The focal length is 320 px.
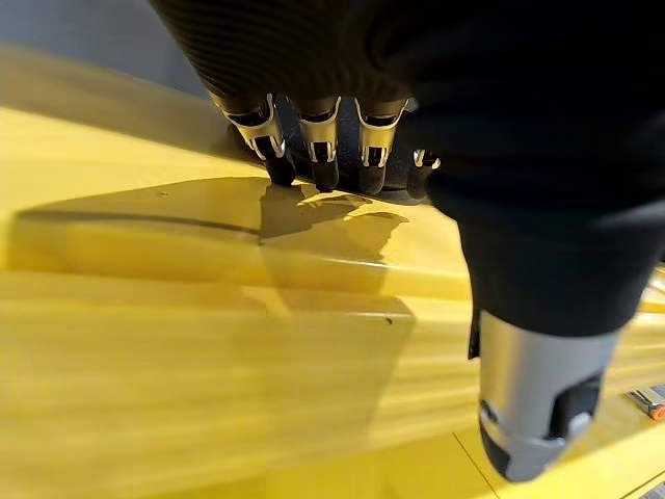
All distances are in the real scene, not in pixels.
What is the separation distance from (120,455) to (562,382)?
4.29 inches

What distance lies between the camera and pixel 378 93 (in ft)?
0.27

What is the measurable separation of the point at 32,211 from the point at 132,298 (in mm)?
36

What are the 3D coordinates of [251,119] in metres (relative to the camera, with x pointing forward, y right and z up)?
(0.134, -0.036, 0.061)

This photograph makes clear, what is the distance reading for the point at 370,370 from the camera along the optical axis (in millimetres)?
102

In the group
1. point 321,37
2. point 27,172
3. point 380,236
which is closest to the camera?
point 321,37

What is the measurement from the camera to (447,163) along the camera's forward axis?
0.212 ft

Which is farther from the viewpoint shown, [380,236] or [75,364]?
[380,236]

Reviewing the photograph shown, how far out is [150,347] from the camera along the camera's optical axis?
0.239 ft

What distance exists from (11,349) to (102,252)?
0.03 metres

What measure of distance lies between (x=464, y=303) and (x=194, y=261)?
9.0 cm

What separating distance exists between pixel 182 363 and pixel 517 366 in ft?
0.25

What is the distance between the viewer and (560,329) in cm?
6.3

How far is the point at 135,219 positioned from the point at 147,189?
27mm

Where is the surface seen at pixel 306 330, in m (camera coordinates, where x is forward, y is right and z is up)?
(0.085, -0.009, -0.016)

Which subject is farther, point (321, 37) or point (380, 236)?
point (380, 236)

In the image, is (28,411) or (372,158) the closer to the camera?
(28,411)

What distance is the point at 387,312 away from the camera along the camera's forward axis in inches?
3.66

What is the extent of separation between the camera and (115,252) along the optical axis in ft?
0.27

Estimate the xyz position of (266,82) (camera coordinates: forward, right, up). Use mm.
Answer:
(84, -19, 48)

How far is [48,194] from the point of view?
0.280 ft

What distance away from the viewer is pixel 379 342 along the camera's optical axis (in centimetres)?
9.7

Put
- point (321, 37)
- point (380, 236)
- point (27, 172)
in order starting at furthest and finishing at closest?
point (380, 236) > point (27, 172) > point (321, 37)
